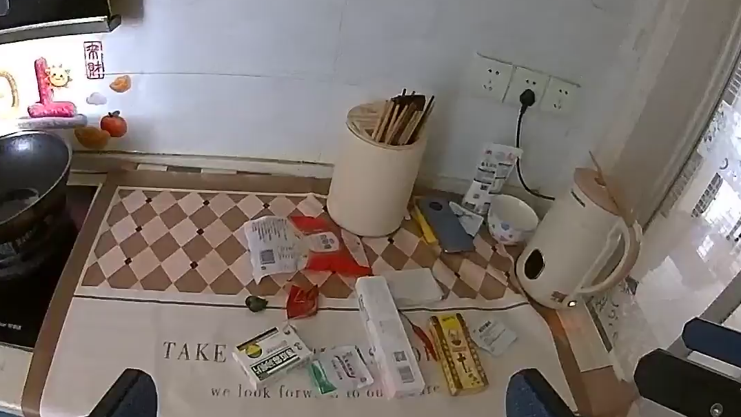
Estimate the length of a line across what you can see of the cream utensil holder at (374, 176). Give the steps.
True span ≈ 13.9 cm
Edges: (335, 159), (414, 180)
Span in the image = sqrt((414 - 335)^2 + (180 - 159)^2) = 82 px
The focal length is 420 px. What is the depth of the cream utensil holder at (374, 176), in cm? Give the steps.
Depth = focal length * true span / span in the image = 420 * 13.9 / 82 = 71.2 cm
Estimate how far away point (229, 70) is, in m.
0.692
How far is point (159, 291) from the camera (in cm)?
60.0
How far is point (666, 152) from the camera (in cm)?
64.3
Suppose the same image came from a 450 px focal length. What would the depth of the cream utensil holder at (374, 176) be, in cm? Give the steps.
Depth = focal length * true span / span in the image = 450 * 13.9 / 82 = 76.3 cm
